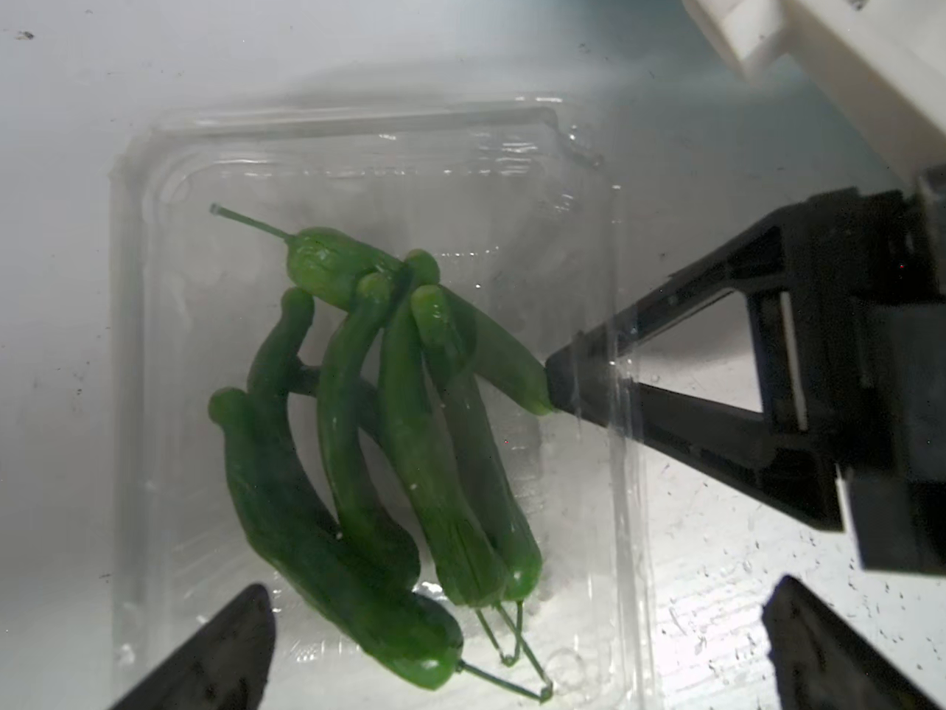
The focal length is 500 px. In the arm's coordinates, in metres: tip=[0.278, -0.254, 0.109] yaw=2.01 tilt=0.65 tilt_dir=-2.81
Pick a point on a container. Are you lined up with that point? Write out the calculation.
Container: at (477, 183)
Where the gripper would land if lowered vertically: (499, 545)
Error right in the image ≈ -0.007 m
Error up in the image ≈ 0.125 m
Image right, in the arm's axes = (cos(yaw), sin(yaw)) = (cos(2.01), sin(2.01)) = (-0.425, 0.905)
Image up, in the arm's axes = (-sin(yaw), cos(yaw)) = (-0.905, -0.425)
Move = error right * image right + error up * image up = -0.007 * (-0.425, 0.905) + 0.125 * (-0.905, -0.425) = (-0.110, -0.059) m
Goal = tip + move = (0.278, -0.254) + (-0.110, -0.059) = (0.168, -0.313) m
Distance to move = sqrt((-0.110)^2 + (-0.059)^2) = 0.125 m
Lined up (within 0.02 m)? 0.125 >= 0.02, so no
